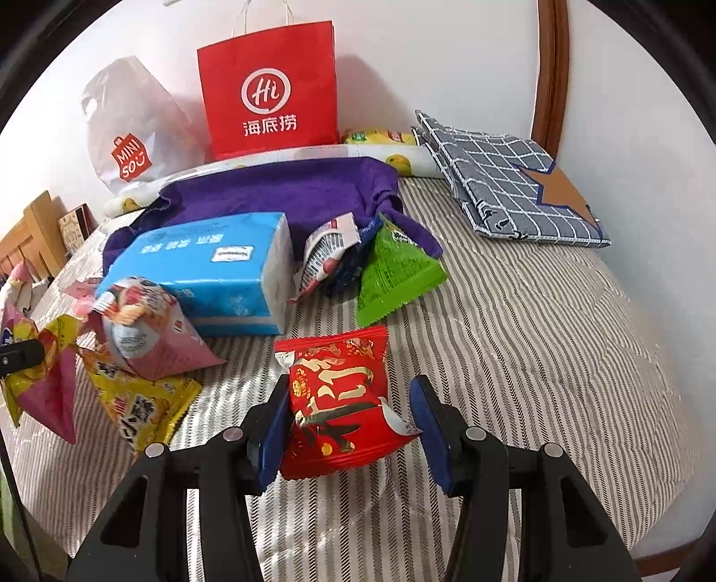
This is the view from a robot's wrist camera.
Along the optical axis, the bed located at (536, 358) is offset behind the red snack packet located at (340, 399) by 74 mm.
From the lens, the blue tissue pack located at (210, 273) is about 150 mm away.
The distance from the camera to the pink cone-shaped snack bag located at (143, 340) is 106 mm.
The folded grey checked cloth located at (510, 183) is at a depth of 324 mm.
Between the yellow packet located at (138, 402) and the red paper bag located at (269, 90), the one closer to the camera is the yellow packet.
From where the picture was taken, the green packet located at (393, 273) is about 170 mm away.
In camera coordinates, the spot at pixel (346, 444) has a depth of 89 mm.
